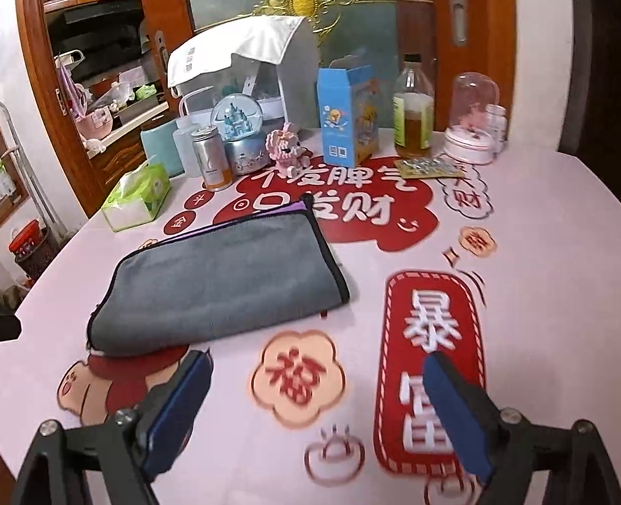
<question>Give an estimate of the distance between the covered white appliance located at [257, 67] and the blue carton located at [347, 116].</question>
<answer>~23.3 centimetres</answer>
<question>What's the depth to the snow globe located at [237, 130]?</question>
<answer>51.3 centimetres, roughly.</answer>
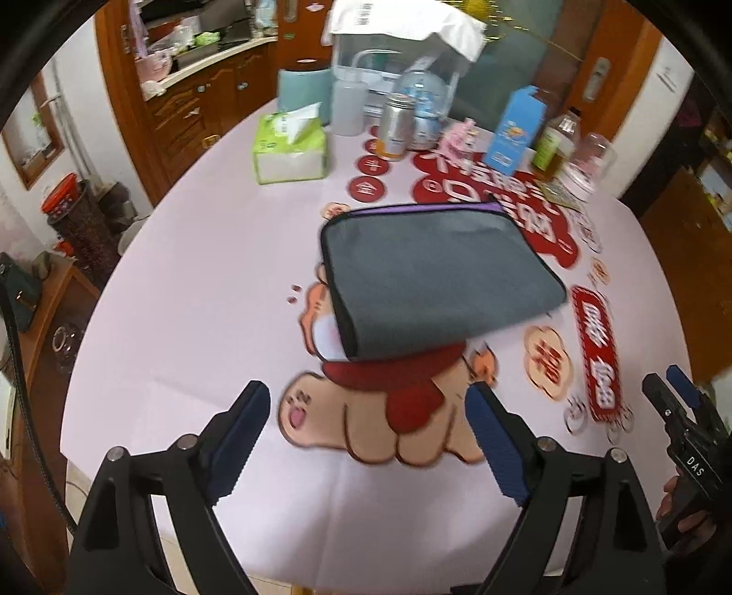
<question>Give an estimate of the distance between the metal can located at [396, 128] and the green tissue pack located at [291, 149].</question>
<answer>~16.8 centimetres</answer>
<question>What's the depth to the point at [413, 105]?</question>
<answer>33.7 centimetres, roughly.</answer>
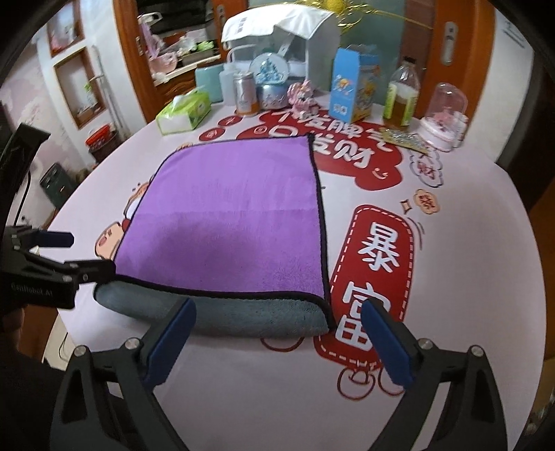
<question>Give an estimate of the distance between the tissue box located at [184, 111] and the worktop located at [243, 399].</question>
<answer>~53.4 centimetres</answer>
<question>What's the depth to the point at [449, 305]?</question>
<answer>19.4 centimetres, roughly.</answer>
